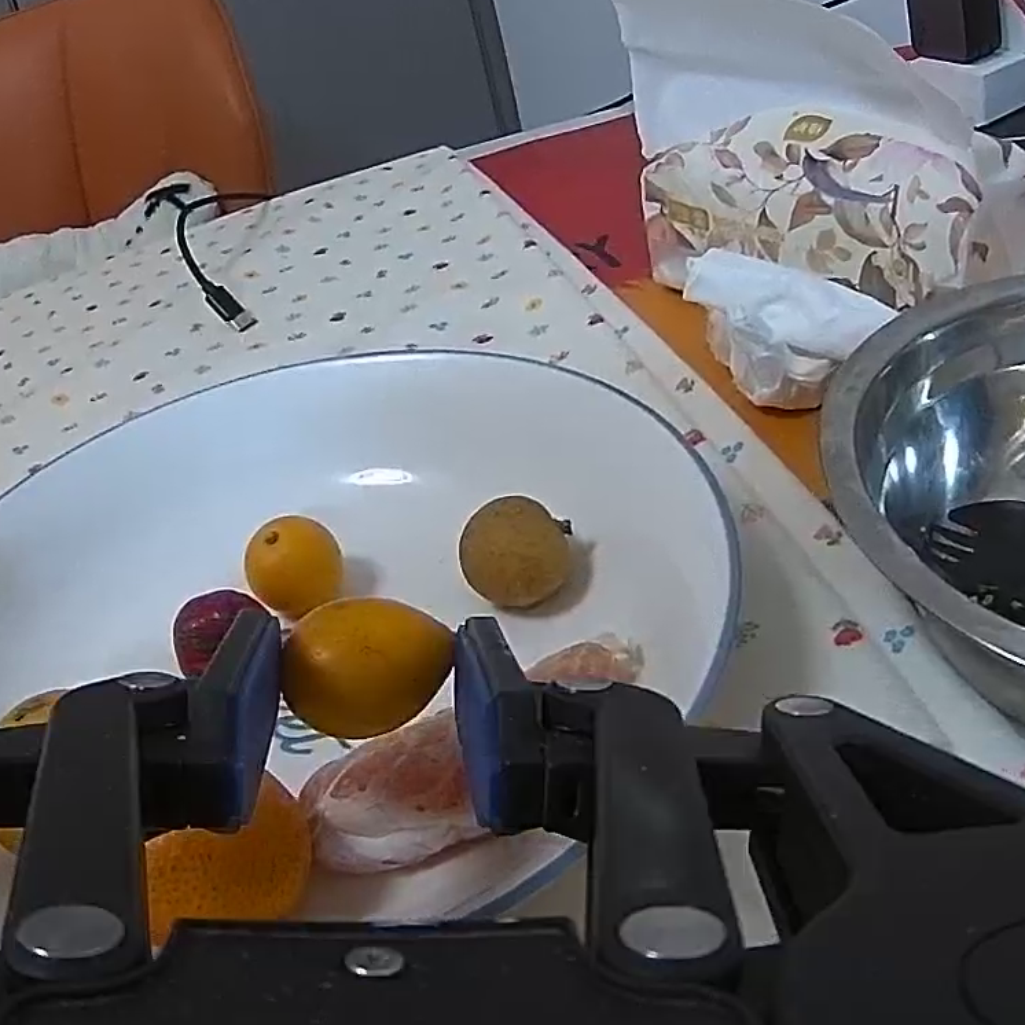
Input: A robot must reject the incorrect claim about distance to the camera. Which does it reject: the brown longan is nearer or the orange kumquat is nearer?
Output: The brown longan is nearer.
Input: If the tissue pack drifted to the right in the image, would it gain clearance from the brown longan?
Output: Yes.
Input: Which would a tape measure from the camera show a smaller reading for, the brown longan or the orange kumquat?
Output: The orange kumquat.
Input: To drop the tissue pack out of the shot soonest, which way should the camera pan, right or left?
Output: Left.
Input: To drag a selection box from the center of the tissue pack to the center of the brown longan in top-origin pixel coordinates, would the y displacement be positive or negative?
Output: Positive.
